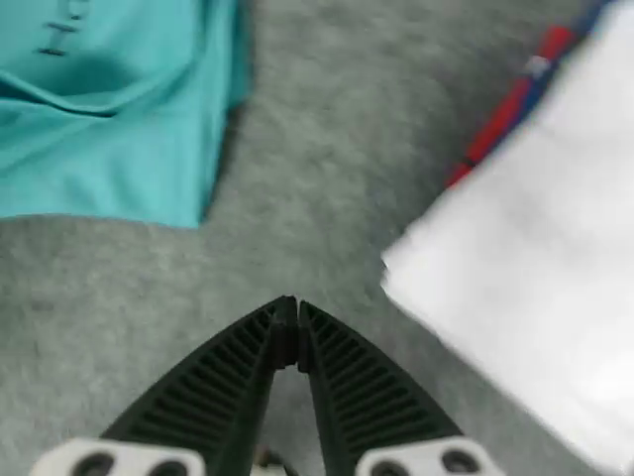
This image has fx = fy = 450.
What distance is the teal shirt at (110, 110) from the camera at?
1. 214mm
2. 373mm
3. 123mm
1. 214mm
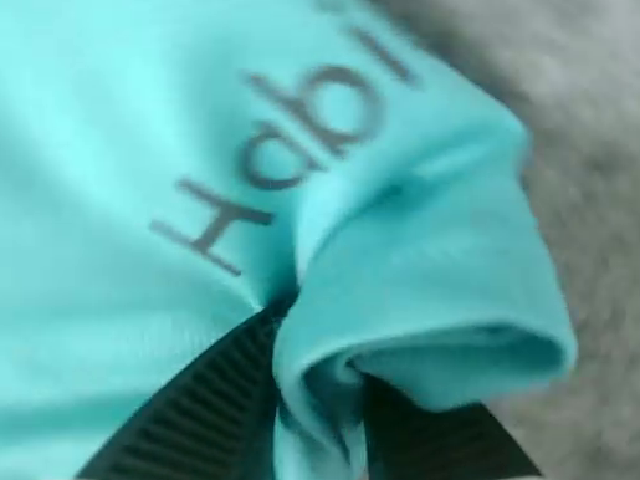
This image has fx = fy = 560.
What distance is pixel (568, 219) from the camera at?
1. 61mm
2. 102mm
2. 102mm
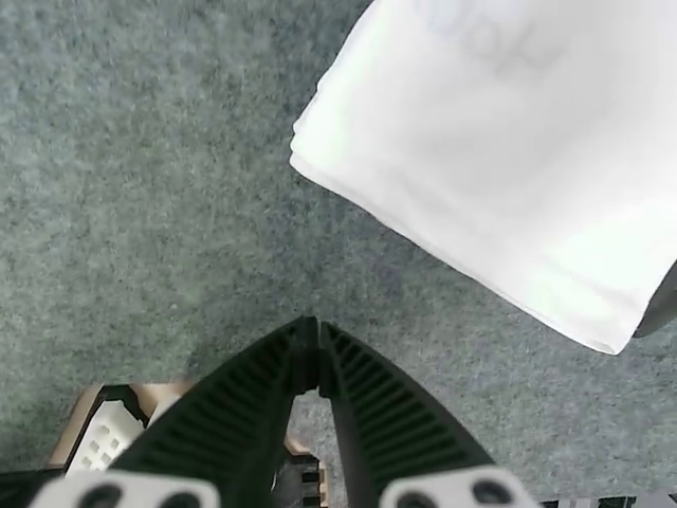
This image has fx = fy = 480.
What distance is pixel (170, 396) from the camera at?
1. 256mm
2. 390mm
1. 256mm
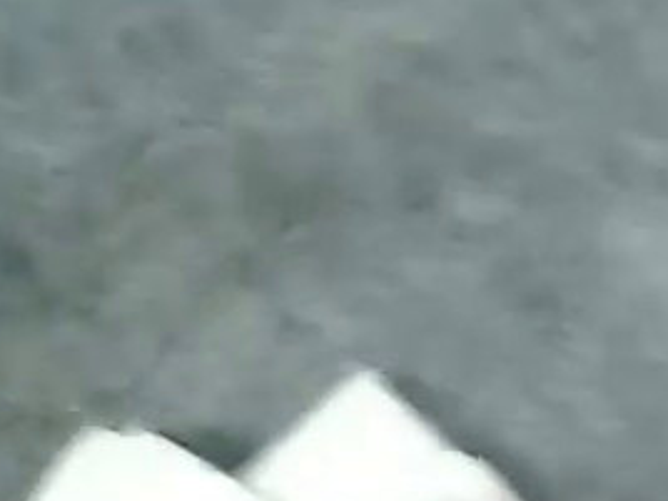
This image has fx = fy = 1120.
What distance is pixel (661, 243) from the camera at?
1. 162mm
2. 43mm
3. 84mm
1. 162mm
